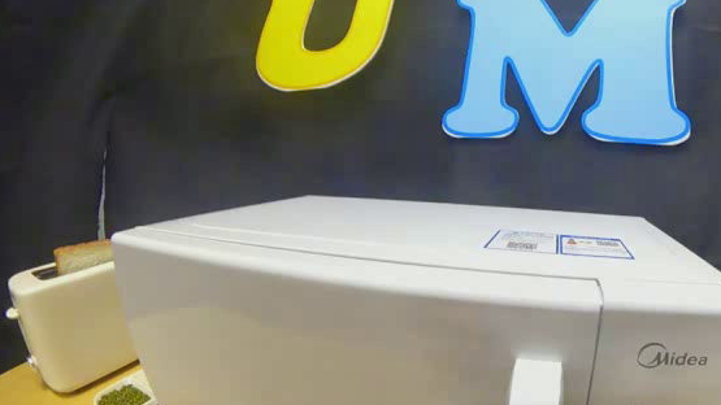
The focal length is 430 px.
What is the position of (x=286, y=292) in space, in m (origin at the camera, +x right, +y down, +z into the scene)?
(-0.035, 0.043, 0.186)

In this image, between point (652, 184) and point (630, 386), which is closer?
point (630, 386)

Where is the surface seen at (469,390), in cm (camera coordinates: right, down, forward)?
(3.9, 8.6, 15.1)

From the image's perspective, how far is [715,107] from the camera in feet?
1.259

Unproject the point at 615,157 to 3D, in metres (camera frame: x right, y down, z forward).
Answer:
(0.310, -0.073, 0.460)

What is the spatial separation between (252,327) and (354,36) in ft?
1.956

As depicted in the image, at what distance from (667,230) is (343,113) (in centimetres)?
50.5

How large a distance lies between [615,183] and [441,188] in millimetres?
236

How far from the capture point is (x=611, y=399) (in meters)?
0.122

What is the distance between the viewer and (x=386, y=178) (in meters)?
0.625

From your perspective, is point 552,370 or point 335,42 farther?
point 335,42

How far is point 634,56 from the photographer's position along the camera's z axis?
1.464ft

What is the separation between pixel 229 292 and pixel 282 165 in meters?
0.520

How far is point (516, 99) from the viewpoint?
53.4 centimetres

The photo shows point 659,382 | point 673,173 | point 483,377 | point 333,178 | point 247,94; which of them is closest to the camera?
point 659,382

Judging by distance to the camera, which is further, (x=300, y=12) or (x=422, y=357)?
(x=300, y=12)

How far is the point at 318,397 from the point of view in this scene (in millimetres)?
188

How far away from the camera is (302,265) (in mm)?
185

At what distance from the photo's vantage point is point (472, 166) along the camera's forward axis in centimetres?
56.3

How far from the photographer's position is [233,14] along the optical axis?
0.785 meters

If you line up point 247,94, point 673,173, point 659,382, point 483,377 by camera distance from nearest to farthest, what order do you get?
point 659,382
point 483,377
point 673,173
point 247,94

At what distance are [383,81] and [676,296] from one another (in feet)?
1.907

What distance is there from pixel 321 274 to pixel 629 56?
20.28 inches
